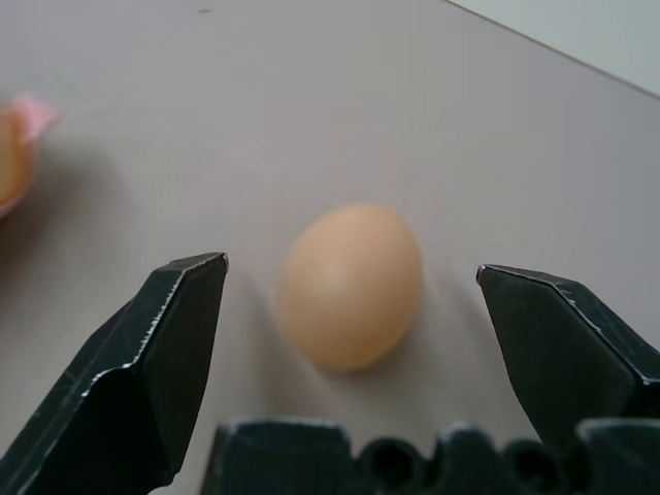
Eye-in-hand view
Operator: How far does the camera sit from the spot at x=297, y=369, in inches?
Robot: It's about 4.5 in away.
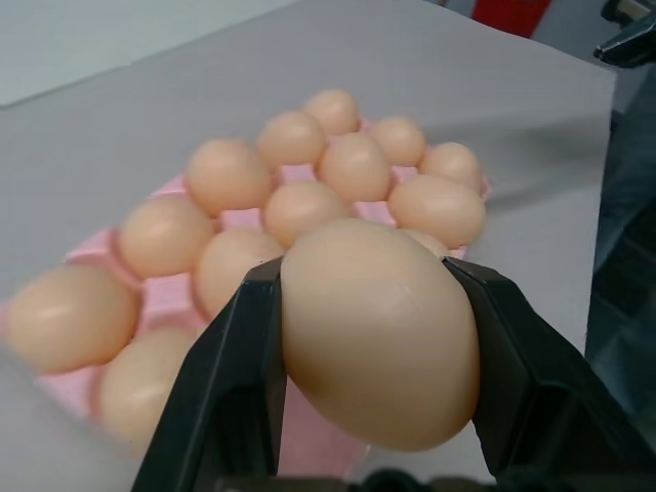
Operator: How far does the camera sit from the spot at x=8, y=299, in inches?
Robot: It's about 7.1 in away.
